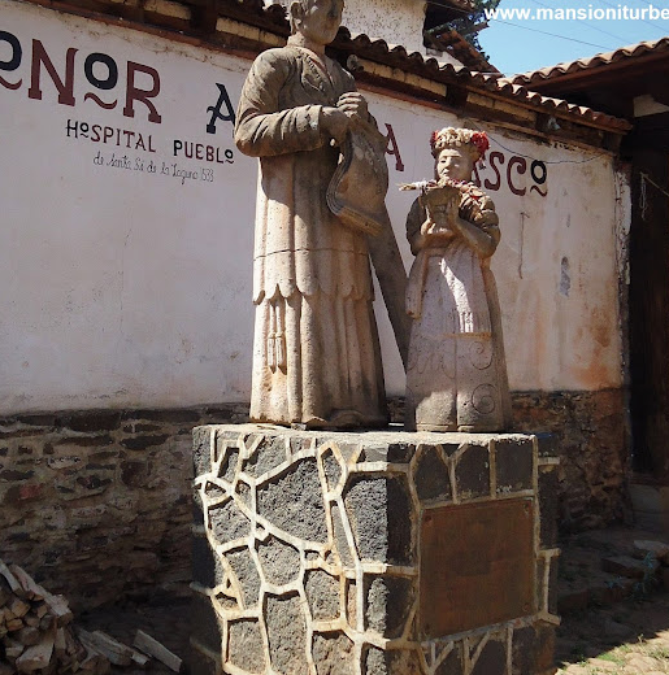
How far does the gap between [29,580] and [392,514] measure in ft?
7.76

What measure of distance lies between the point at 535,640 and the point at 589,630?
225 centimetres

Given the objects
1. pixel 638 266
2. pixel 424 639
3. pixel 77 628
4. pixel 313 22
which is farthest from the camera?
pixel 638 266

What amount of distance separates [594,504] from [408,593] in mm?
5741

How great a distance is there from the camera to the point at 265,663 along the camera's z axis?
3480 mm

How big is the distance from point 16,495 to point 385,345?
3223 mm

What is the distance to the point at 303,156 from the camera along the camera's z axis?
3.78 meters

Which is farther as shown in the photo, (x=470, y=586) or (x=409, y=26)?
(x=409, y=26)

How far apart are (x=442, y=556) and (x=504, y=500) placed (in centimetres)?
39

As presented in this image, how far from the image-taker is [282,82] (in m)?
3.84

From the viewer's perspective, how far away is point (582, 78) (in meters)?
8.22

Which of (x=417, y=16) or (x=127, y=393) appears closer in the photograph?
(x=127, y=393)

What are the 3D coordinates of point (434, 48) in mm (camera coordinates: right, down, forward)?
(1561, -4515, 12930)

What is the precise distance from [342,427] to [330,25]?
1.89 m

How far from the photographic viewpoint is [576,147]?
8532mm

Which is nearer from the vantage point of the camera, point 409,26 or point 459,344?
point 459,344

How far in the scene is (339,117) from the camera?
11.7ft

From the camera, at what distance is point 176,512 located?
5531mm

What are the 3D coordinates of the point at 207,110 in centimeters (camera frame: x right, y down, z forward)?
(-92, -164, 593)

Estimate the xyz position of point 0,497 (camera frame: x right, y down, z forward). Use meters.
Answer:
(-1.99, 0.96, 4.83)

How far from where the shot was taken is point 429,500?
3.12 meters

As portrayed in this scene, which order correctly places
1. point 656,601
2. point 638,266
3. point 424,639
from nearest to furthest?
point 424,639
point 656,601
point 638,266

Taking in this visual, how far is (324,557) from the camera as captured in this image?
10.6 feet
